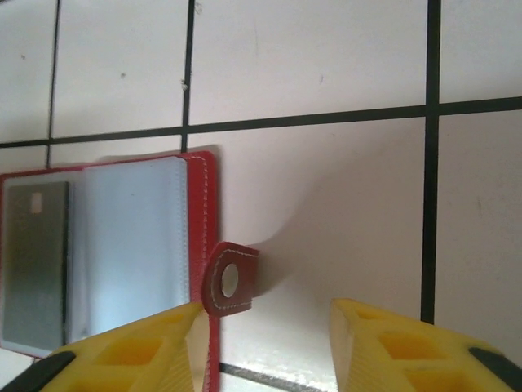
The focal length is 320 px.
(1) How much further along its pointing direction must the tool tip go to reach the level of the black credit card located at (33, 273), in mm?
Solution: 70 mm more.
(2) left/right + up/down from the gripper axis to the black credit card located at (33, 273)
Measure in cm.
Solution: The gripper should go 12.7 cm left and 4.2 cm down.
